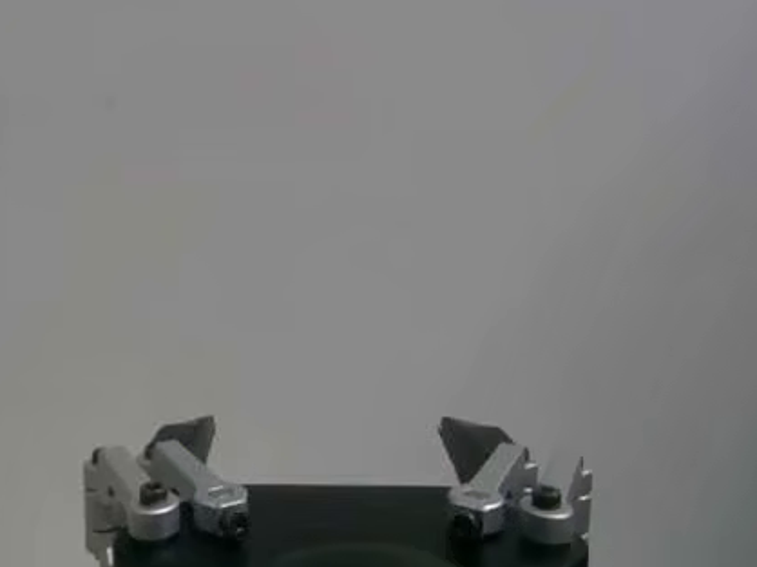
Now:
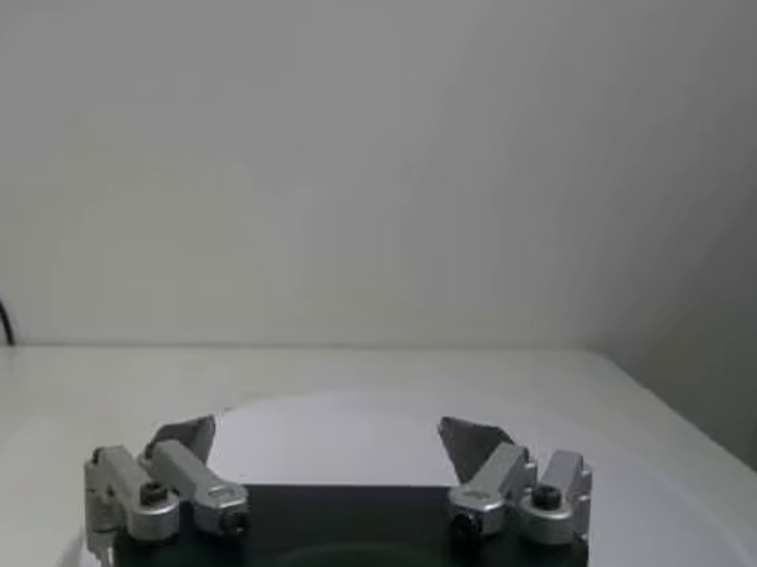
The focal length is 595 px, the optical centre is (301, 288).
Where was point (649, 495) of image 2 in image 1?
out of view
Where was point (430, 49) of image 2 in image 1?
[471, 294]
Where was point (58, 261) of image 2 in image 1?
[20, 513]
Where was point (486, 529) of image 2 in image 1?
on the gripper
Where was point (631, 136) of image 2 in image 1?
[729, 405]
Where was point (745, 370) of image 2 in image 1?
out of view
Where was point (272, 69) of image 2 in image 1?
[283, 308]
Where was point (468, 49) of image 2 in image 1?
[517, 295]
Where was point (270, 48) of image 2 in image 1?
[281, 284]
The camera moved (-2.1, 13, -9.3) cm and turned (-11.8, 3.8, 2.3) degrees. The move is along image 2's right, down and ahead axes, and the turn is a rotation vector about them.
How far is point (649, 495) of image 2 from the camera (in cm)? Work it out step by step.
Same point in image 1: out of view, so can't triangulate
Estimated depth ~ 34.5 cm
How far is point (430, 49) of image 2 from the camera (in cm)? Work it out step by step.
Same point in image 1: (471, 294)
Lens distortion: small
With the camera's turn undone = (471, 294) rotated by (11.8, -3.8, -2.3) degrees = (430, 165)
Disparity in y = 165 - 49 = 116 px
Pixels from centre = 165 - 288 = -123 px
Depth = (focal length * move down - pixels from centre * move ahead) / disparity = (595 * 13 - (-123) * (-9.3)) / 116 = (7735 - 1143.9) / 116 = 6591.1 / 116 = 56.8 cm
